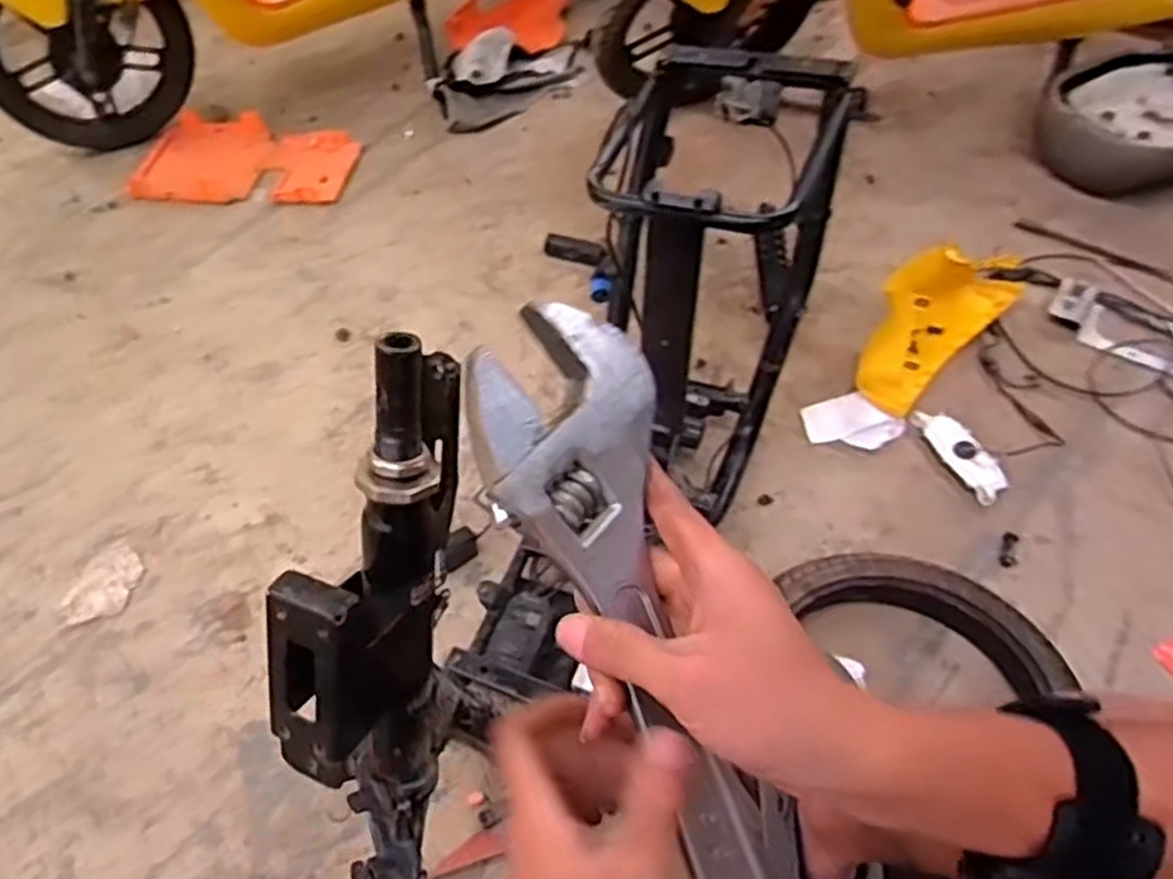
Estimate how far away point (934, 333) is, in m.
1.11
